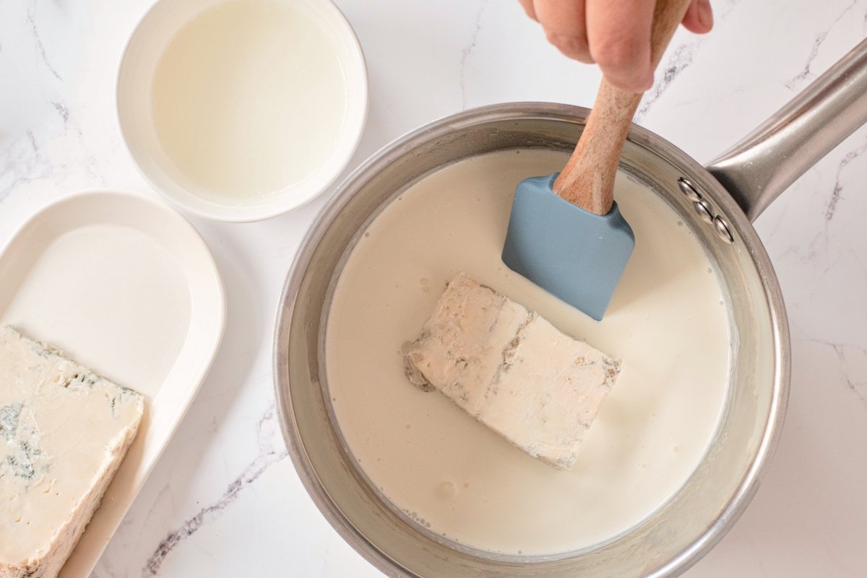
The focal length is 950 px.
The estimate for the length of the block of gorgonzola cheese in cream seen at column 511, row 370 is 75 mm.
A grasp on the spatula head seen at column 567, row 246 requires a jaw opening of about 50 mm.
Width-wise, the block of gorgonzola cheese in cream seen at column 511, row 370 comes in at 46 mm.
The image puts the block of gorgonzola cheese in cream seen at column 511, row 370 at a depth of 368 mm.
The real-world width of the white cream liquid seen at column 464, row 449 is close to 162 mm.
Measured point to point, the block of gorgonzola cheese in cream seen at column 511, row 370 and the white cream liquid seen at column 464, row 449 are 40 mm apart.
